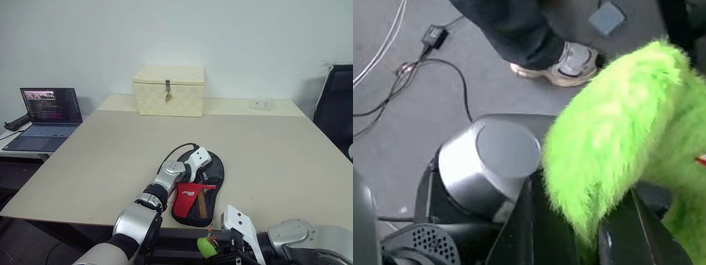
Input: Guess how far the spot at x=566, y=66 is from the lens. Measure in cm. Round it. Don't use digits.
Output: one hundred six centimetres
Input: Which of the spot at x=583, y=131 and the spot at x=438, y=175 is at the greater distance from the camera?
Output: the spot at x=438, y=175
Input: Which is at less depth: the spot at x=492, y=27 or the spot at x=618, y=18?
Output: the spot at x=492, y=27
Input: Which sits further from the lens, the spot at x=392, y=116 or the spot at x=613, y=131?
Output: the spot at x=392, y=116
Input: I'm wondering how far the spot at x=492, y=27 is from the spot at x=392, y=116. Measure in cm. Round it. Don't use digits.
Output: sixty centimetres
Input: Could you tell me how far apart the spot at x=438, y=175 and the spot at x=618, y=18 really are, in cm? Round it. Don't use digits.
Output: ninety-one centimetres
